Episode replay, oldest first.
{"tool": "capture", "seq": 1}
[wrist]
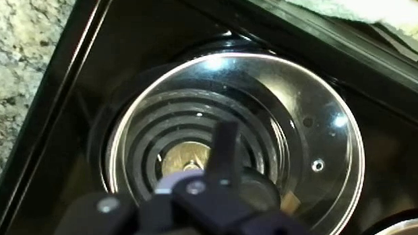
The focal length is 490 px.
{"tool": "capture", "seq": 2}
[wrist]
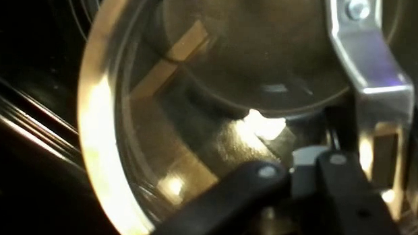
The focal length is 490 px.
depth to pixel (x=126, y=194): 18 cm
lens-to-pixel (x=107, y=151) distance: 17 cm
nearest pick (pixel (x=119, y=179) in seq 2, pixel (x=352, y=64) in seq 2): pixel (x=352, y=64) in seq 2
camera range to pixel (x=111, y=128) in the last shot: 17 cm
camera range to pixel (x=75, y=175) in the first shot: 47 cm
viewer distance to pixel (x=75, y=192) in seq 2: 40 cm
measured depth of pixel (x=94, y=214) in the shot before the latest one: 11 cm
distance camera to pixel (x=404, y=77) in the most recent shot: 14 cm
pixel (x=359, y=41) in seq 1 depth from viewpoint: 44 cm
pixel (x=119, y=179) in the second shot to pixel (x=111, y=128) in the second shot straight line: 2 cm
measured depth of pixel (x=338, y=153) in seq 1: 40 cm
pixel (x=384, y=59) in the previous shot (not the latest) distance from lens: 42 cm
